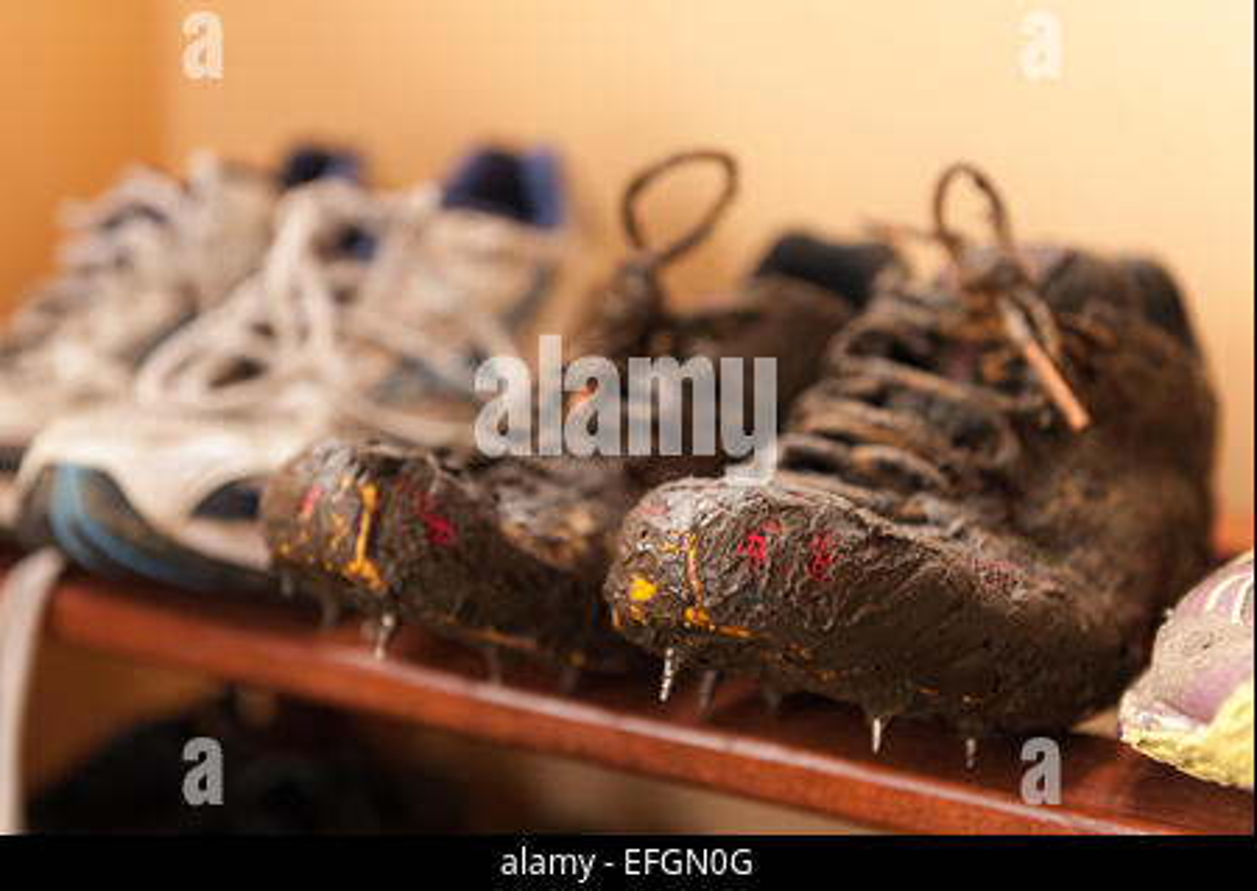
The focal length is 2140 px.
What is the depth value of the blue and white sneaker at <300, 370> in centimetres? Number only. 76.5
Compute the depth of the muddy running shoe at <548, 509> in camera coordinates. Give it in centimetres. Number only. 60.8
